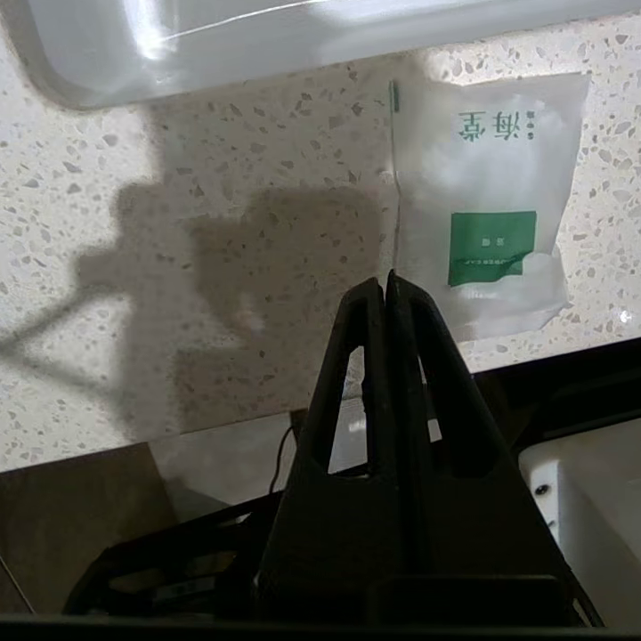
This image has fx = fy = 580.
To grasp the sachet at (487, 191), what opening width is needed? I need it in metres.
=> About 0.057 metres
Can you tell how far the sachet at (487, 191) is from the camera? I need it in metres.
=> About 0.192 metres
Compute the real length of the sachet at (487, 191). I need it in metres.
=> About 0.092 metres
